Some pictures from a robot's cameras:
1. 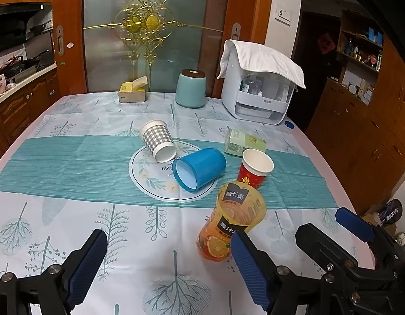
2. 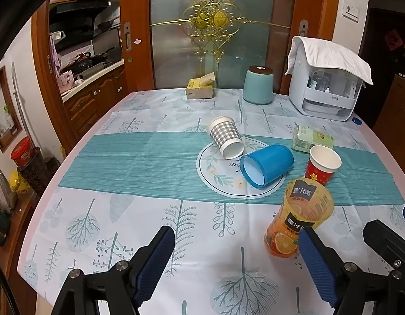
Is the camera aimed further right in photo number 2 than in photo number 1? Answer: no
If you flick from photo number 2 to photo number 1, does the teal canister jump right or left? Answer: left
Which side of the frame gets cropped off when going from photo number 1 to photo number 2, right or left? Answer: right
